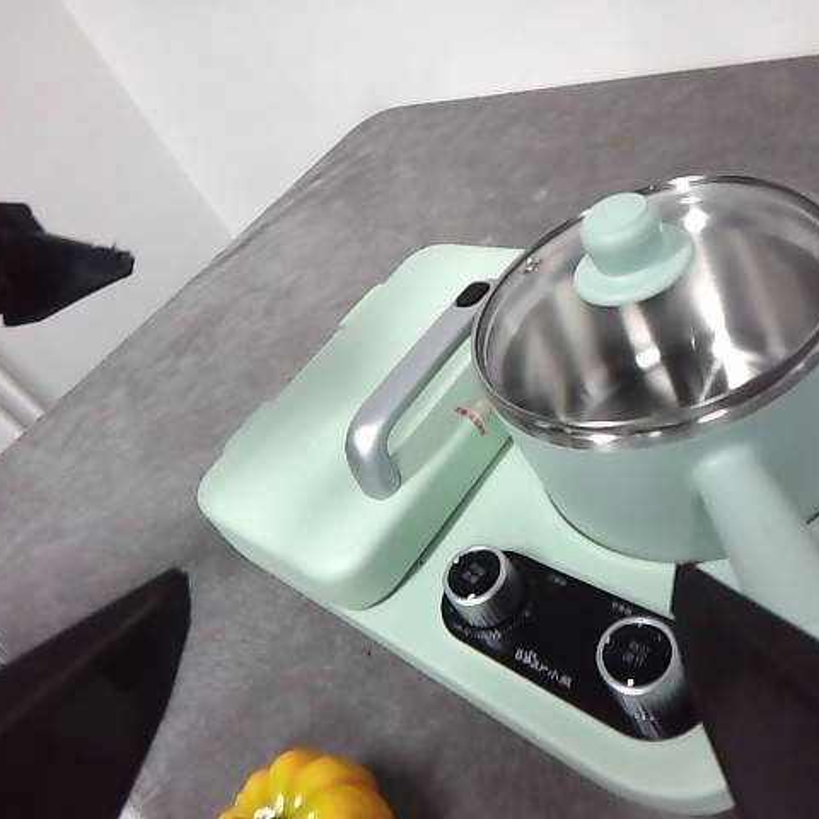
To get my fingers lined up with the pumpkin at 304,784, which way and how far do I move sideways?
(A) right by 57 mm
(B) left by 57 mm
B
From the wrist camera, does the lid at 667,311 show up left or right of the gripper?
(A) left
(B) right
B
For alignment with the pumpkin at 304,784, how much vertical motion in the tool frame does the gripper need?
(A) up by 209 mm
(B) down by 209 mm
B
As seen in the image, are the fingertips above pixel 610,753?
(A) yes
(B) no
A
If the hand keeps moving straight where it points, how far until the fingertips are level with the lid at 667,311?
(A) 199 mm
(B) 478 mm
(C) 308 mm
A
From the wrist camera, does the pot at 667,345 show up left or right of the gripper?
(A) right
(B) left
A
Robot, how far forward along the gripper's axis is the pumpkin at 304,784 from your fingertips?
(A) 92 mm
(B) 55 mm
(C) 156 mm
C
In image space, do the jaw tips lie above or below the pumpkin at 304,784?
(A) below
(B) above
B
